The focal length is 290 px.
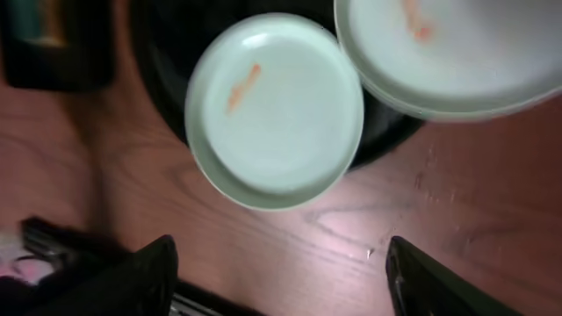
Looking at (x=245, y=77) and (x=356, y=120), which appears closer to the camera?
(x=356, y=120)

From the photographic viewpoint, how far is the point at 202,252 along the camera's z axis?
386 millimetres

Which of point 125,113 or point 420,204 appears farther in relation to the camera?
point 125,113

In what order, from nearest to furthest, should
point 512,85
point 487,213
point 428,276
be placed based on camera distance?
point 428,276 < point 512,85 < point 487,213

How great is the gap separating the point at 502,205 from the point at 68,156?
572mm

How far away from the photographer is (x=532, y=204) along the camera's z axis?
0.234 m

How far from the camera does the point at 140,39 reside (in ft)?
1.146

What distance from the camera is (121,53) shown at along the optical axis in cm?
36.8

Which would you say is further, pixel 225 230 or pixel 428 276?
pixel 225 230

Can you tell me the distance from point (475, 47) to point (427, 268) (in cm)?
20.6

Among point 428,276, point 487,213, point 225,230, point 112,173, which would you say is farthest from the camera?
point 112,173

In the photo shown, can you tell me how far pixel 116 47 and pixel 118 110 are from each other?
0.268ft

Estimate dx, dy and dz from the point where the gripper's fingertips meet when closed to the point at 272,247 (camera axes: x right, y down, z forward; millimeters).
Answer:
(-7, 74, 247)

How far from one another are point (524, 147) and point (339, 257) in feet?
0.642

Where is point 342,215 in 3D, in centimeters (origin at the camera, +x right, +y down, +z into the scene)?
(6.7, 6.2, 30.0)

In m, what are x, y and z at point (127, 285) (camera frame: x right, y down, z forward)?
(-0.035, 0.030, 0.066)

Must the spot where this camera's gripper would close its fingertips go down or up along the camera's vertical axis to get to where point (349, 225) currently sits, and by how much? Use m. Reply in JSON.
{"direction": "down", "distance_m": 0.037}

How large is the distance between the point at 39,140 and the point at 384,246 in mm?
555

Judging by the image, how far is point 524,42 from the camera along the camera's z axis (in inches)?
7.72

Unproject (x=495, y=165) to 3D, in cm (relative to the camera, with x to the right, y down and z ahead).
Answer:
(18.3, 0.7, 23.8)

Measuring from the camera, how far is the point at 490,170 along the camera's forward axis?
24.0 cm

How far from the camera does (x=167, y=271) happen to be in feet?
0.291

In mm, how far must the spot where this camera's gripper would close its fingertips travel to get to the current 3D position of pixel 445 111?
184

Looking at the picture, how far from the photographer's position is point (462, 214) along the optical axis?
25.6cm

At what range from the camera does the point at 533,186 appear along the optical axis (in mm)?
231

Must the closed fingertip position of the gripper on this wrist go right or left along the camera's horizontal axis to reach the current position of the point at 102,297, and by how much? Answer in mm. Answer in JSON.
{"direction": "left", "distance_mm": 36}
